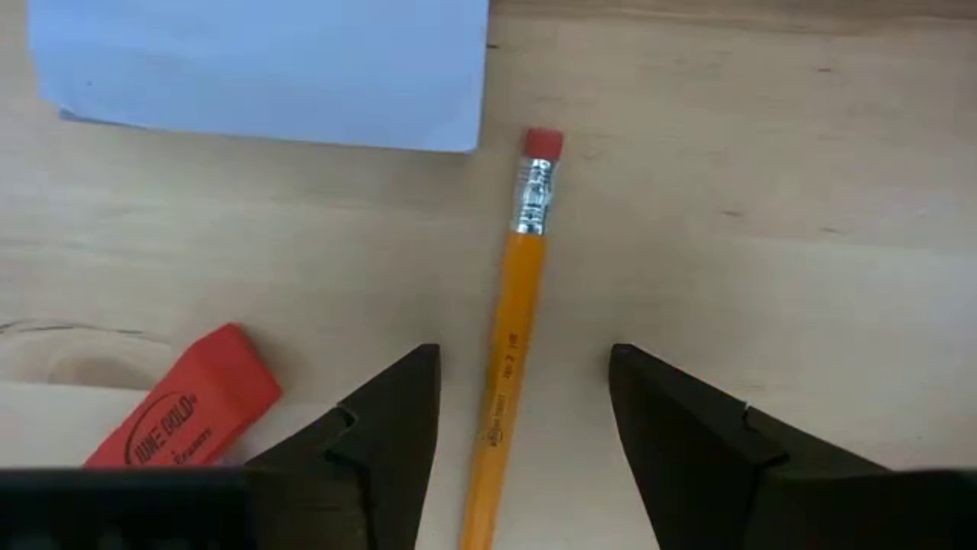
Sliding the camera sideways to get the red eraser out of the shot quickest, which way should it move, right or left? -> right
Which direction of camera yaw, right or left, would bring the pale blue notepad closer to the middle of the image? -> left
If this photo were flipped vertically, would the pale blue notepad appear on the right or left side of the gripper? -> left
